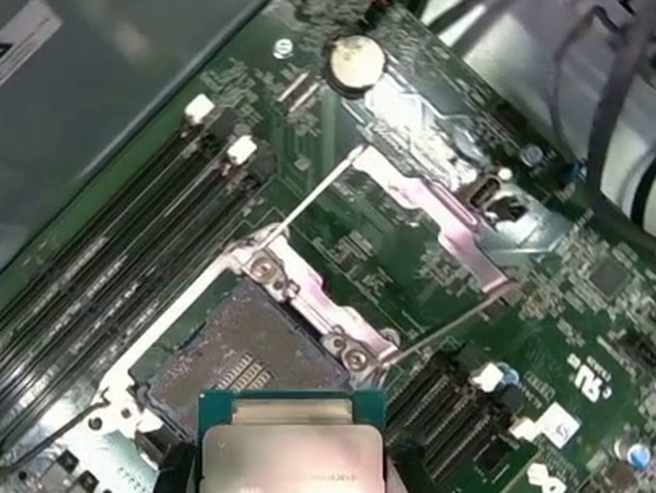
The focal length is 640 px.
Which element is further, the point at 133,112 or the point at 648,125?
the point at 648,125

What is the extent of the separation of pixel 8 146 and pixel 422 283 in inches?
5.93

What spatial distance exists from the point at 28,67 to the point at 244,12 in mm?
115

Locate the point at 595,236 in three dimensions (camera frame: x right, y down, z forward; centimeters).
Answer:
(9.9, -0.4, 25.1)

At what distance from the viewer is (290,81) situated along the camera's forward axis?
0.237m

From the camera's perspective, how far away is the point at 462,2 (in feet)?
0.855

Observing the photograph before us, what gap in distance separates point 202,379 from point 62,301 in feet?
0.189

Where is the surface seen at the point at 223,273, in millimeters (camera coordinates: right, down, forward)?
(-38, 10, 231)

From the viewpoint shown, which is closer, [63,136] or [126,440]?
[63,136]

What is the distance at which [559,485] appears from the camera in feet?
0.812

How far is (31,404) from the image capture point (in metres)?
0.223

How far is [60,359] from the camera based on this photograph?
0.224m

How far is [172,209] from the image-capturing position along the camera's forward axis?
22.9 cm

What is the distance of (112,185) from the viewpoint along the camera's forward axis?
0.747 ft

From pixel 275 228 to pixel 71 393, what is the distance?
0.095 metres

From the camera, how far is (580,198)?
25.1cm

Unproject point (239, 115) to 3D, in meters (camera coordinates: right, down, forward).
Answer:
(-0.033, -0.049, 0.234)

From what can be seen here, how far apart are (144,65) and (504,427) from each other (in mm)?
173

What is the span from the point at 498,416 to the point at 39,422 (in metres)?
0.162

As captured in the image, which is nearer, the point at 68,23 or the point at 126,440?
the point at 68,23

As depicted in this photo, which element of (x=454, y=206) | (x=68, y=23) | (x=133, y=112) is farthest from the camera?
(x=454, y=206)

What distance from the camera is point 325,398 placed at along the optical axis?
0.516ft

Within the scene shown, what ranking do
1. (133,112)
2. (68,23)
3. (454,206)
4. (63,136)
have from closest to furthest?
(68,23)
(63,136)
(133,112)
(454,206)
